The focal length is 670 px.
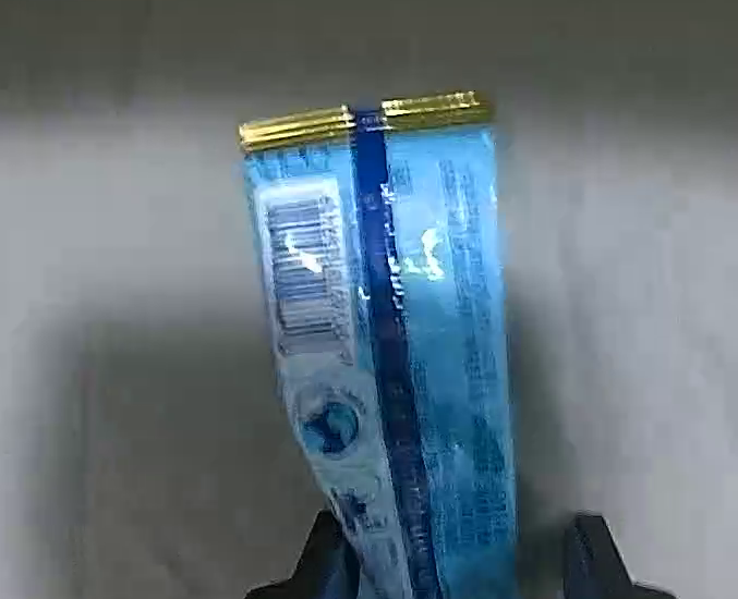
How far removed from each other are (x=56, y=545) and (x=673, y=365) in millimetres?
130

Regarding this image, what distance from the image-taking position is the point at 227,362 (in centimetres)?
12.0

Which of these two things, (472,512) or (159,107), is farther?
(159,107)

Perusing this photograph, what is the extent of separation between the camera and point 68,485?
12.7cm

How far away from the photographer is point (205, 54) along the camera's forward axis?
0.12 meters

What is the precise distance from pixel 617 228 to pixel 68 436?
0.11m

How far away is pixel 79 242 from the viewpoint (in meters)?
0.12

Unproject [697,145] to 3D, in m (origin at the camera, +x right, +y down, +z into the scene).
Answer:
(0.055, -0.027, 0.103)

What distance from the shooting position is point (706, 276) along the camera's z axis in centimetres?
10.4

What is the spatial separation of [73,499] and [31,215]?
0.194ft

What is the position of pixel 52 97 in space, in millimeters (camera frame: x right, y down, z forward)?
(-67, -43, 125)

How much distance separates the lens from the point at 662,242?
0.10 meters

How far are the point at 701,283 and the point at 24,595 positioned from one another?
15.7 cm

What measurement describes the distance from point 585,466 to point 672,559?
0.03 m

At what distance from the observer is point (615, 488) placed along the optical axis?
0.11 m

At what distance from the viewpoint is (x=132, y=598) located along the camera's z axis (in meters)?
0.12

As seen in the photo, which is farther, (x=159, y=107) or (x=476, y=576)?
(x=159, y=107)

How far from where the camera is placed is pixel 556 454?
0.358 feet

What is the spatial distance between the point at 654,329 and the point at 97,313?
0.10m

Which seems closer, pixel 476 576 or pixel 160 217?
pixel 476 576

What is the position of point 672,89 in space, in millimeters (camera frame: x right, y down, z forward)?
(51, -37, 103)
